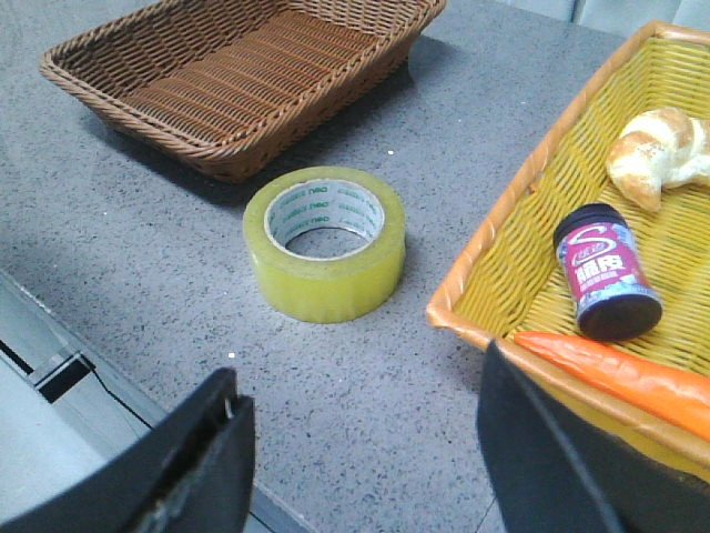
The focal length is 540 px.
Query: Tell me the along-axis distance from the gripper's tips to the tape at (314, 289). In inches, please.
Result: 8.5
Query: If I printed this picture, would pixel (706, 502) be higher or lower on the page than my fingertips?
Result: lower
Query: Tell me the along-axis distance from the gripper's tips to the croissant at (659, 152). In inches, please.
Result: 12.4
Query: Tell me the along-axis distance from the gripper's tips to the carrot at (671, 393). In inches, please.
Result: 5.8
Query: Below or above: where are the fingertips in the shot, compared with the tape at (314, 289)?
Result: below
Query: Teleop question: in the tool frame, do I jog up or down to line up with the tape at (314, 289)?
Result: down
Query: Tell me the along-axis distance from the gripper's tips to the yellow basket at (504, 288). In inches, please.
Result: 8.5
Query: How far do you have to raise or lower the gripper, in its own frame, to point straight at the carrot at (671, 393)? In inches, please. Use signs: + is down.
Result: 3.9
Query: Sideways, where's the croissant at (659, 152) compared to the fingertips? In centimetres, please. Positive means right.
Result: 22.4
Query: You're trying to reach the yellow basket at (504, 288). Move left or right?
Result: right
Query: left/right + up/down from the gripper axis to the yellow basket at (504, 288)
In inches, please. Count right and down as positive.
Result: [3.6, 2.8]
